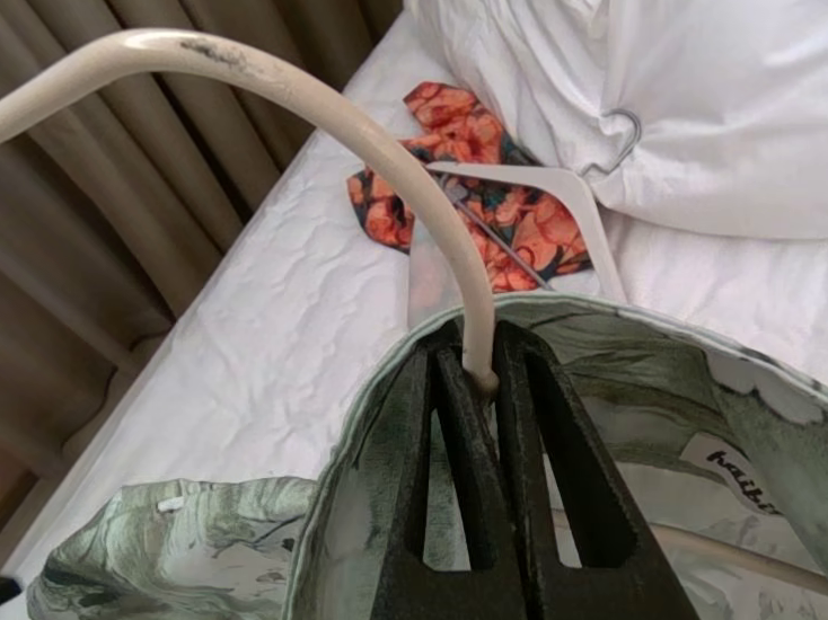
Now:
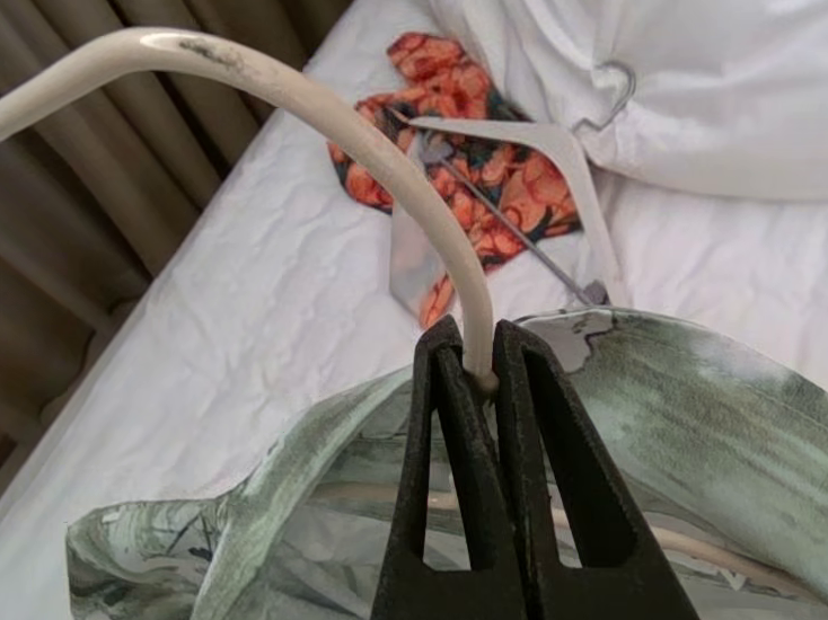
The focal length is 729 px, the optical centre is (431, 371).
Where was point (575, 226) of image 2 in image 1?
[586, 264]
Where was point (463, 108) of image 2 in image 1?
[476, 153]
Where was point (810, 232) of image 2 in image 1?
[811, 270]
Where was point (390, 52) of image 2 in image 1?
[407, 100]
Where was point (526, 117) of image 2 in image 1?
[537, 162]
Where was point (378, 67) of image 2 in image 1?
[395, 114]
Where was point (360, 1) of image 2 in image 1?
[378, 52]
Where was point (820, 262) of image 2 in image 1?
[822, 298]
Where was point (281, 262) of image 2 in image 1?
[303, 299]
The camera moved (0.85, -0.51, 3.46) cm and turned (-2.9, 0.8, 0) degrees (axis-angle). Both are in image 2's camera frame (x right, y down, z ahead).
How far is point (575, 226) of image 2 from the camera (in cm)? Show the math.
In image 1: (586, 264)
Lens distortion: small
With the camera's turn undone = (586, 264) rotated by (2.9, -0.8, 0) degrees = (577, 226)
Parallax in x = 577 − 575 = 2 px, too small to triangulate
Depth by eye ≈ 92.7 cm
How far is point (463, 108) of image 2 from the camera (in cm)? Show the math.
In image 1: (476, 153)
Lens distortion: small
With the camera's turn undone = (476, 153) rotated by (2.9, -0.8, 0) degrees = (466, 112)
Parallax in y = 112 − 108 = 4 px, too small to triangulate
Depth by eye ≈ 101.2 cm
